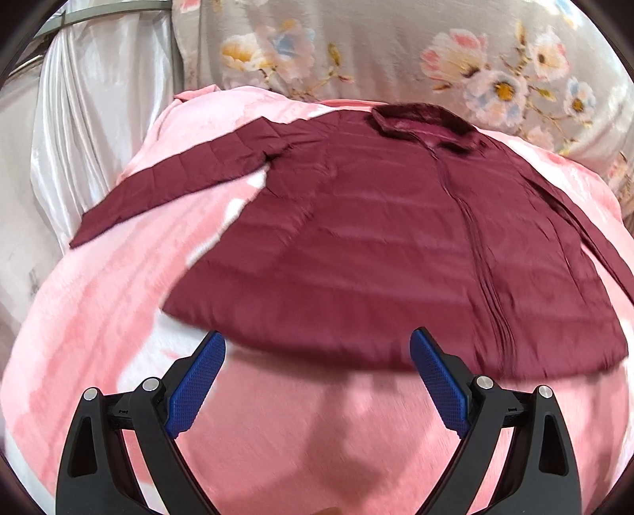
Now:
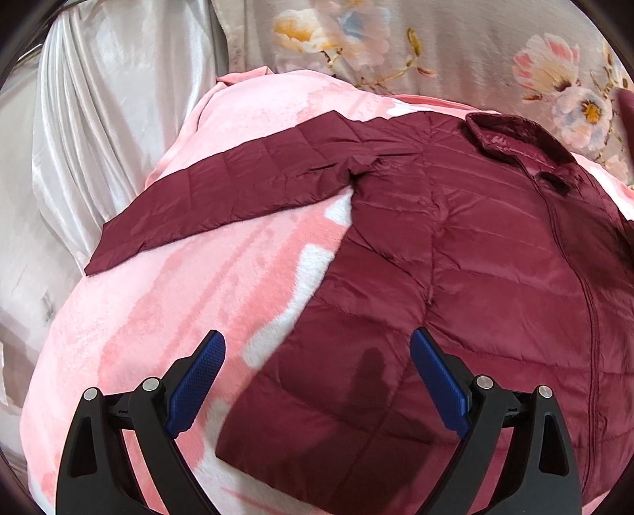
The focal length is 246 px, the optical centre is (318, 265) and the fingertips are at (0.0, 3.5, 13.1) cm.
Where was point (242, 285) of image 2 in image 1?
[189, 225]
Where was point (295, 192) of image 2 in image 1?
[229, 172]
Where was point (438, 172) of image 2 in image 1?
[337, 150]
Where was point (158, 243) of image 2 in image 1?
[130, 215]
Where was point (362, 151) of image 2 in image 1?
[279, 142]
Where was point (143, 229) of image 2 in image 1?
[118, 208]
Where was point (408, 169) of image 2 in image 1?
[311, 149]
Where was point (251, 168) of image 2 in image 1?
[199, 160]
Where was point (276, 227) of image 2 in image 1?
[215, 193]
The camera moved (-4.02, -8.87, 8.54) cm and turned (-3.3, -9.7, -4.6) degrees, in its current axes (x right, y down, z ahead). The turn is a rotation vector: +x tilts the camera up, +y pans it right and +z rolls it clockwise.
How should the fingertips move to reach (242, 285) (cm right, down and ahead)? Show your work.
Same point in image 1: (189, 225)
Lens distortion: too large to triangulate
Depth ≈ 19.2 cm
Right of the camera ≈ -6.2 cm
Down from the camera ≈ 1.6 cm
From the fingertips = (right, down, depth) − fingertips = (-6.2, 1.6, 19.2) − (0.0, 3.5, 13.1) = (-6.2, -1.9, 6.1) cm
Between the fingers? no
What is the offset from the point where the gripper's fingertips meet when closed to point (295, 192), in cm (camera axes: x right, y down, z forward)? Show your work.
Same point in image 1: (229, 172)
Lens distortion: too large to triangulate
Depth ≈ 25.4 cm
Right of the camera ≈ -2.4 cm
Down from the camera ≈ -7.8 cm
From the fingertips = (right, down, depth) − fingertips = (-2.4, -7.8, 25.4) − (0.0, 3.5, 13.1) = (-2.4, -11.3, 12.3) cm
Between the fingers? no
